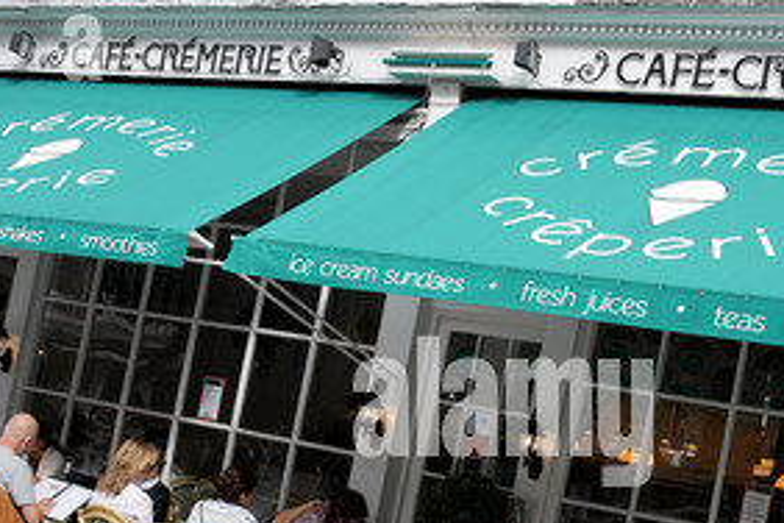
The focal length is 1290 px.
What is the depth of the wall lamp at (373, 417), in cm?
978.9
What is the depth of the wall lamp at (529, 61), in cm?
897.7
